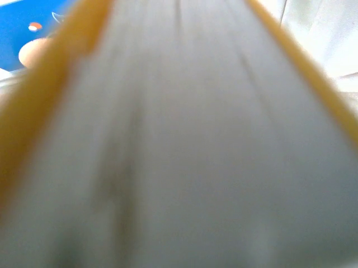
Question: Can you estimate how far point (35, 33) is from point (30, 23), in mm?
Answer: approximately 24 mm

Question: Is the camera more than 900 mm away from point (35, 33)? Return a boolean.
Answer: false

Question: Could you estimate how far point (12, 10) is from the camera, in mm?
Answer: approximately 455 mm

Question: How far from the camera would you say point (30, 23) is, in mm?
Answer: approximately 489 mm

